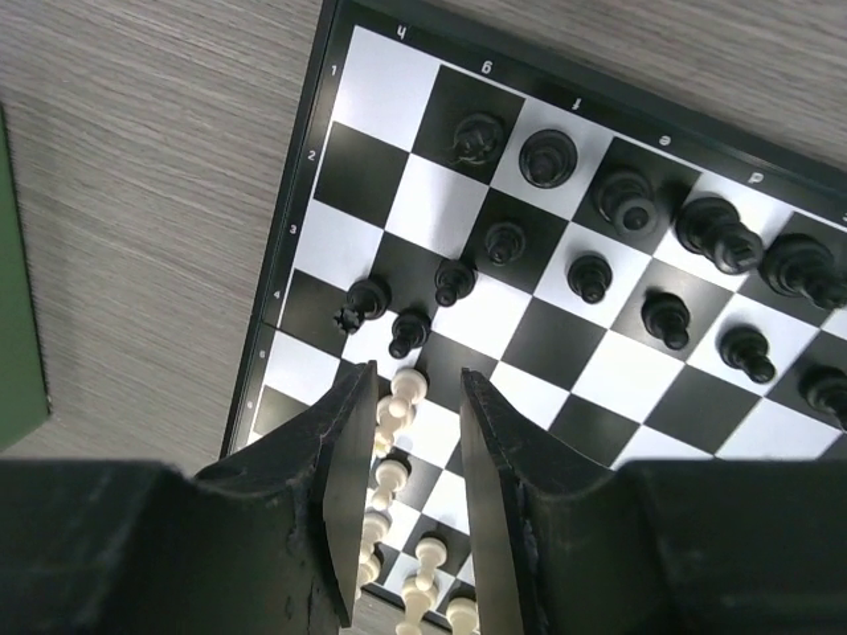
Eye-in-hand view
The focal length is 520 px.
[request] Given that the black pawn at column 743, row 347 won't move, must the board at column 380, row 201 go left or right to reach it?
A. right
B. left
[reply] A
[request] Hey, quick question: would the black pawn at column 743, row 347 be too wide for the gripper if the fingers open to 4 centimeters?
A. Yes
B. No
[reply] B
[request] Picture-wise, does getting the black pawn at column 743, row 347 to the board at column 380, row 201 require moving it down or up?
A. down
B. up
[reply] B
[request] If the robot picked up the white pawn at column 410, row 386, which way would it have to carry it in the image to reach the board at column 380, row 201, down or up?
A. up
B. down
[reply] A
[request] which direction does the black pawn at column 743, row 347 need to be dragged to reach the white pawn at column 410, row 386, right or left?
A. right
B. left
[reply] B
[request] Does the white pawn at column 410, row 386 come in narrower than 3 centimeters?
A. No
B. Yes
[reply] B
